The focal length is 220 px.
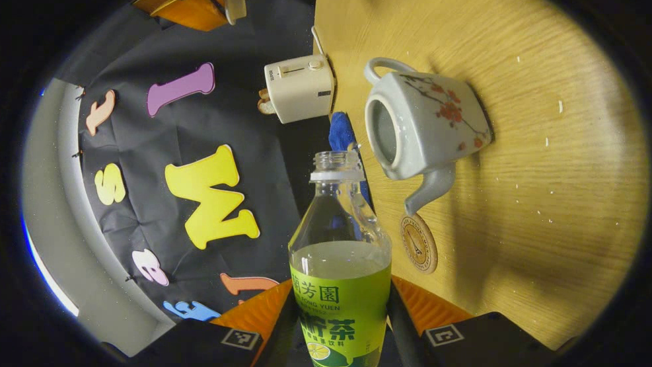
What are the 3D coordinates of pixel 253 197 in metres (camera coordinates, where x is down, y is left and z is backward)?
(0.044, 0.210, -0.577)

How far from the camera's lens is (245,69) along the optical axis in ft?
1.713

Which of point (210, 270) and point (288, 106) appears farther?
point (210, 270)

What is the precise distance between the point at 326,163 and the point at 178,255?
0.801 meters

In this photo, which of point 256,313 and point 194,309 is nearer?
point 256,313

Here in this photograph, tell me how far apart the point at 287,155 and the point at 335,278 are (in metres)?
0.518

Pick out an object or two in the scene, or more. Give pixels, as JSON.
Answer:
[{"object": "water bottle", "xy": [341, 281]}, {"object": "open teapot", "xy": [421, 126]}, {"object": "coaster", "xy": [418, 242]}, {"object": "table", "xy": [545, 148]}]

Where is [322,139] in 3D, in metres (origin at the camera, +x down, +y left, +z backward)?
(-0.142, 0.010, -0.578)

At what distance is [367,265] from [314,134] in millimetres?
529

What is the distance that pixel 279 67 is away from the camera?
0.367 metres

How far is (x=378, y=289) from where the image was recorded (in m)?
0.091

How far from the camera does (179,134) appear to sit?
1.753ft

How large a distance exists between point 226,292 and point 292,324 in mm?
742

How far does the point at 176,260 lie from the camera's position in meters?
0.597

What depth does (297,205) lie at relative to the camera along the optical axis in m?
0.584

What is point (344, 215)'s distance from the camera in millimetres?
99

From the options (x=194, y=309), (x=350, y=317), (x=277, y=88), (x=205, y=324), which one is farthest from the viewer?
(x=194, y=309)

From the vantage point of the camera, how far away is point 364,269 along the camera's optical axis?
88 mm
